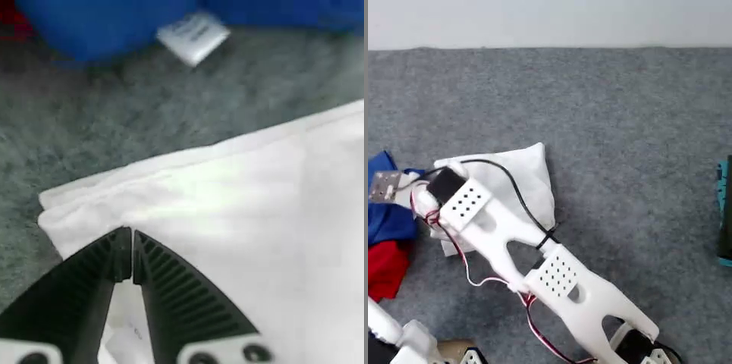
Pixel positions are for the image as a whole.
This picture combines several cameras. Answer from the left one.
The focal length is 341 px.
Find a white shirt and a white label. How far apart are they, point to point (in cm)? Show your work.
White shirt: at (269, 228), depth ≈ 14.2 cm
White label: at (193, 39), depth ≈ 10.2 cm
Offset in the image plane ≈ 7.2 cm
Depth offset = 14.2 − 10.2 = 4.0 cm
Total distance = √(offset in the image plane² + depth offset²) = √(7.2² + 4.0²) = 8.2 cm
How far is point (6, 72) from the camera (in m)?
0.119
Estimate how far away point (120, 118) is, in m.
0.127
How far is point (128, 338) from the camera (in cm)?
15.2
